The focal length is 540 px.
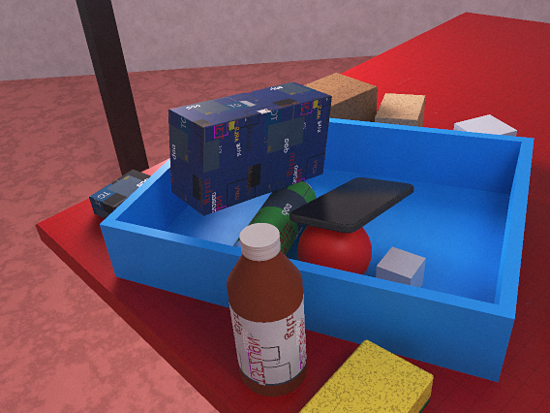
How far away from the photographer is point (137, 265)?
1.910 feet

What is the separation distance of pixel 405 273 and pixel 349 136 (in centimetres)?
25.2

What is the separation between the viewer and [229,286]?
1.395 ft

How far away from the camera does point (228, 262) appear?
0.522 metres

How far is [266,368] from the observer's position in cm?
44.9

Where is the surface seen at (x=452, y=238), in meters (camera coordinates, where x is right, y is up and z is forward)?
(0.197, -0.036, 0.627)

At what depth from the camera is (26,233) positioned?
2.314 meters

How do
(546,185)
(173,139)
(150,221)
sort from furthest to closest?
(546,185) → (150,221) → (173,139)

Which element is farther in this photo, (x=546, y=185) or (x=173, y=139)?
(x=546, y=185)

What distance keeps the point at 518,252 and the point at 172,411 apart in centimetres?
128.2

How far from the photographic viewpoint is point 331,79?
839 mm

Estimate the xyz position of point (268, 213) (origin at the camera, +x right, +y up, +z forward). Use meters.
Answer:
(-0.007, -0.008, 0.598)

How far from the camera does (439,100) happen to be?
931mm

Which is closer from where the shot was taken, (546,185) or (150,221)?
(150,221)

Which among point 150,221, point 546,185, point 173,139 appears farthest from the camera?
point 546,185

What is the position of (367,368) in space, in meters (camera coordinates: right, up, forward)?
(0.075, -0.132, 0.449)

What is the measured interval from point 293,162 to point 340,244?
0.443 ft

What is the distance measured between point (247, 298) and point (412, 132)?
376 mm

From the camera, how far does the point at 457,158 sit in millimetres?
690

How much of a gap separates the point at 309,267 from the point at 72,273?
1789 millimetres

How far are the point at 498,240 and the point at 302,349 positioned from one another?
0.284 metres

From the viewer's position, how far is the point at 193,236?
0.661m
